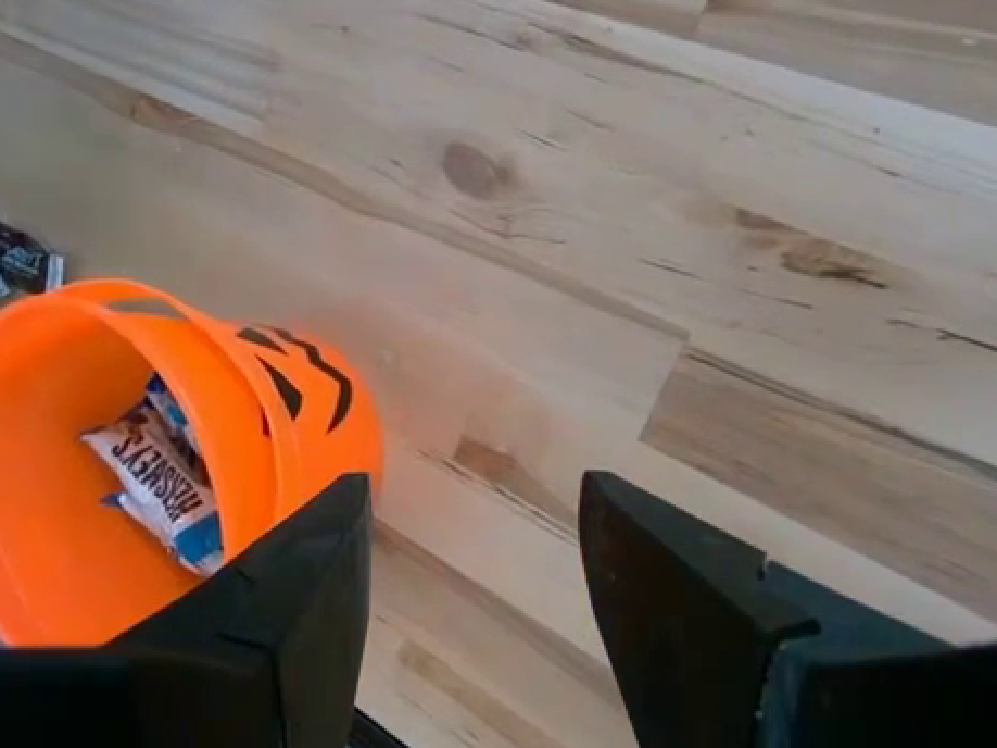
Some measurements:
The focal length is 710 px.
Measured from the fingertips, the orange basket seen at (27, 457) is 9.7 inches away.
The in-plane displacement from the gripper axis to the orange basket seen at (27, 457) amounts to 6.8 inches left and 2.9 inches down.
